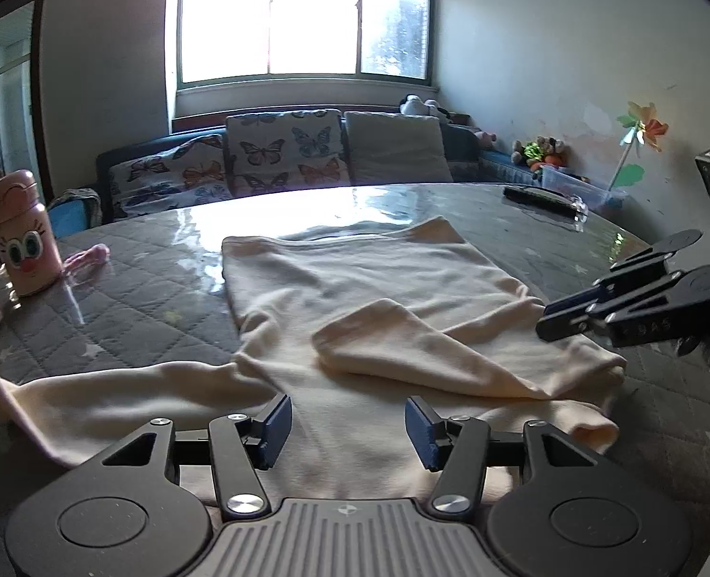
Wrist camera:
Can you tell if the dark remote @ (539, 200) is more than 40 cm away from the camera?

yes

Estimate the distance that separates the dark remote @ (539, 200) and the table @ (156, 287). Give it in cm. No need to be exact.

70 cm

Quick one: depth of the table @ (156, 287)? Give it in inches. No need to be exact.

13 in

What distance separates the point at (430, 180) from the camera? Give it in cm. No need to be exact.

197 cm

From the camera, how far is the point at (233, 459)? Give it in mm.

74 mm

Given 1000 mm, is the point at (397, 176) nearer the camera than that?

no

